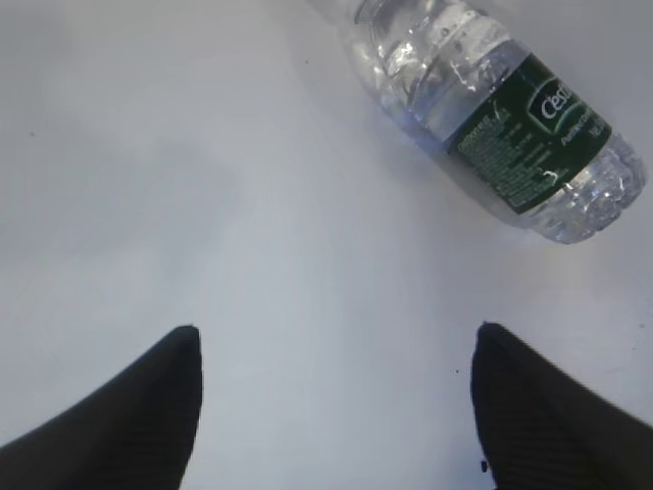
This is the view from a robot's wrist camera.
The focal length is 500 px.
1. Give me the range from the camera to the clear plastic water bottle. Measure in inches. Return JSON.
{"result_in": 9.5}
